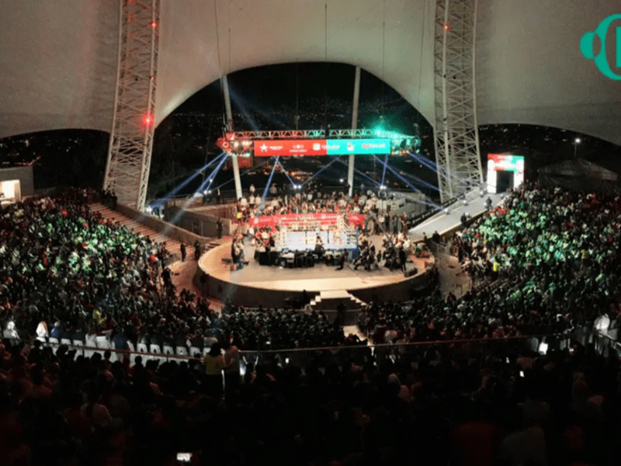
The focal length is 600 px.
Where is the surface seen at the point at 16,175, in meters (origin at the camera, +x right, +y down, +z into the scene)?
(-10.72, -2.11, 22.09)

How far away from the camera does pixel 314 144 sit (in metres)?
20.4

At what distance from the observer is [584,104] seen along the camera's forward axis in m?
21.0

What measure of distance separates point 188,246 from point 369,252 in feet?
26.5

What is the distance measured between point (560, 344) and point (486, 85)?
17965 mm

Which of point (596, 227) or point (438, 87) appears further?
point (438, 87)

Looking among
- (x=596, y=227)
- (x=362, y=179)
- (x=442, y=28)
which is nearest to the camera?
(x=596, y=227)

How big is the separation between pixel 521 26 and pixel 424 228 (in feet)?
25.4

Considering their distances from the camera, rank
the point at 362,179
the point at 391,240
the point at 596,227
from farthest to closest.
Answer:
the point at 362,179
the point at 391,240
the point at 596,227

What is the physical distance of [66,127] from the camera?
22.3 metres

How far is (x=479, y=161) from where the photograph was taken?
79.1 ft

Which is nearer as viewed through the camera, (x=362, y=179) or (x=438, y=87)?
(x=438, y=87)

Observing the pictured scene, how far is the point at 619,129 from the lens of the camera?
20475 millimetres

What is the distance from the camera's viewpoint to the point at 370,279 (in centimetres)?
1626

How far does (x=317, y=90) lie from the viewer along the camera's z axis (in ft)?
108

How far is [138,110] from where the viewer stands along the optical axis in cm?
2243

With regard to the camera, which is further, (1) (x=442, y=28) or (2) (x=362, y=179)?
(2) (x=362, y=179)

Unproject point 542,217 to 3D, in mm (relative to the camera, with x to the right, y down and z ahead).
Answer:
(6613, -452, 17162)

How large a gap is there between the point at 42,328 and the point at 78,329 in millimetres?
506

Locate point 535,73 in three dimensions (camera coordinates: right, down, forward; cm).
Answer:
(807, -573, 2167)

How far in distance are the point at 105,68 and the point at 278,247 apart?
918 centimetres

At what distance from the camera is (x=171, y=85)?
23.7 meters

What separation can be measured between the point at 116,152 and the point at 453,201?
44.0ft
